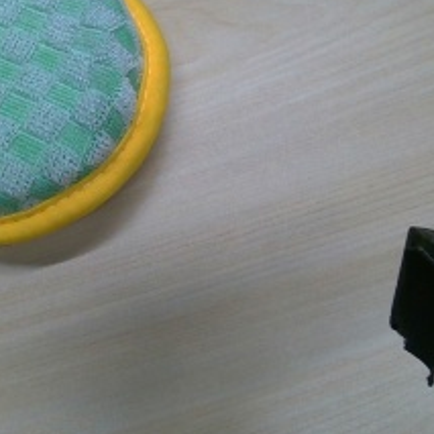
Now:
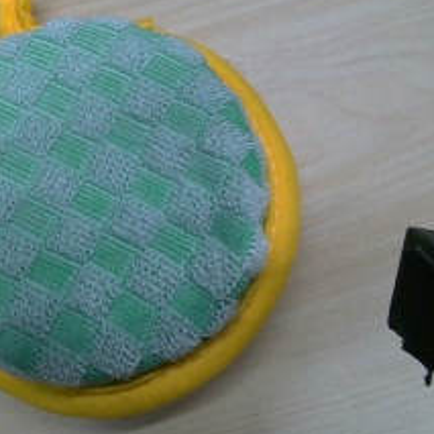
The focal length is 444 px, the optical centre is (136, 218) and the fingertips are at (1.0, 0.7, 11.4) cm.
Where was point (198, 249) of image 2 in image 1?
[79, 98]
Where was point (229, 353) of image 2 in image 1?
[108, 185]
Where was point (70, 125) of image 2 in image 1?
out of view
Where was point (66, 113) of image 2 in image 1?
out of view
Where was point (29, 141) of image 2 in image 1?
out of view
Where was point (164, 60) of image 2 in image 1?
out of view
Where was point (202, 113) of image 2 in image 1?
[87, 0]
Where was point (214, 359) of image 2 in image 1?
[97, 191]
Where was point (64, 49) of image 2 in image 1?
out of view
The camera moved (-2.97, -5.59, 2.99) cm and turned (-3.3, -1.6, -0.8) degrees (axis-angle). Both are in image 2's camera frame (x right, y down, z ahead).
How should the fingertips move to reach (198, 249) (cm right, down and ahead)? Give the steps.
Match in image 1: (79, 98)
Lens distortion: small
Without the rotation = (79, 98) rotated by (3.3, 1.6, 0.8) degrees = (93, 70)
Parallax in y = 70 - 249 = -179 px
Pixels from centre = 70 - 218 = -148 px
Depth = (focal length * move down - pixels from centre * move ahead) / parallax = (444 * (-5.59) - (-148) * 2.99) / (-179) = (-2481.96 - (-442.52)) / (-179) = -2039.44 / (-179) = 11.4 cm
Right of the camera = (x - centre x) * depth / focal length = (198 - 136) * 11.4 / 444 = 1.6 cm
Down from the camera = (y - centre y) * depth / focal length = (249 - 218) * 11.4 / 444 = 0.8 cm
Offset = (right, down, depth) - fingertips = (1.6, 0.8, 11.4) - (1.0, 0.7, 11.4) = (0.6, 0.1, 0.0) cm
Between the fingers? yes
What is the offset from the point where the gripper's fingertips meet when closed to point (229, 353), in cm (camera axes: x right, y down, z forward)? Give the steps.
Match in image 1: (108, 185)
Lens distortion: small
Without the rotation = (108, 185) rotated by (3.3, 1.6, 0.8) degrees = (121, 159)
Parallax in y = 159 - 353 = -194 px
Pixels from centre = 159 - 218 = -59 px
Depth = (focal length * move down - pixels from centre * move ahead) / parallax = (444 * (-5.59) - (-59) * 2.99) / (-194) = (-2481.96 - (-176.41)) / (-194) = -2305.55 / (-194) = 11.9 cm
Right of the camera = (x - centre x) * depth / focal length = (229 - 136) * 11.9 / 444 = 2.5 cm
Down from the camera = (y - centre y) * depth / focal length = (353 - 218) * 11.9 / 444 = 3.6 cm
Offset = (right, down, depth) - fingertips = (2.5, 3.6, 11.9) - (1.0, 0.7, 11.4) = (1.5, 2.9, 0.5) cm
Between the fingers? no
